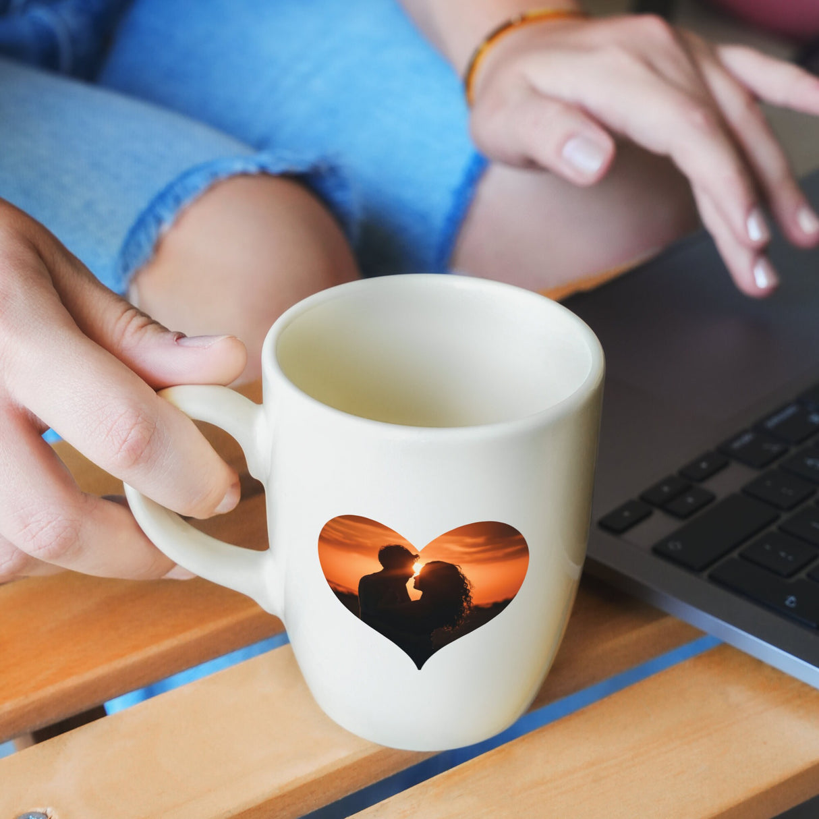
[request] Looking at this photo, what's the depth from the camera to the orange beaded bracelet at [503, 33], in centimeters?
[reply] Approximately 60.5 cm
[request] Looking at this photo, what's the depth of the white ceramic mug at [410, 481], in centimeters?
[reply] Approximately 31.6 cm
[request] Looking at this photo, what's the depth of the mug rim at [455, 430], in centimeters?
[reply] Approximately 31.2 cm
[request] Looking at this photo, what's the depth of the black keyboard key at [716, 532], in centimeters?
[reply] Approximately 39.3 cm
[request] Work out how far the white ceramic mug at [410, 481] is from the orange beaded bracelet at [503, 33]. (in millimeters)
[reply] Approximately 341 mm
